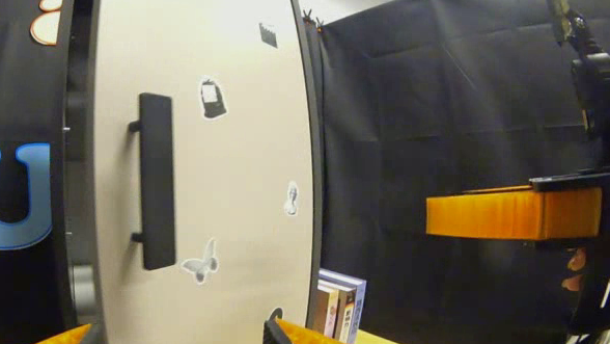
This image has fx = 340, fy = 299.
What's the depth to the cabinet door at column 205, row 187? The cabinet door at column 205, row 187 sits about 30.7 cm away.
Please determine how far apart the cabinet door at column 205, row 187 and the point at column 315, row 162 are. 23.3 cm
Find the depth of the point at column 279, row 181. Depth: 42.6 cm.
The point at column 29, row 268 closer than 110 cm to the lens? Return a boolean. True
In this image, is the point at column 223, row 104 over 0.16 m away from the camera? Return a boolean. True
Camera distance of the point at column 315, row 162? Roughly 50.9 cm from the viewpoint.
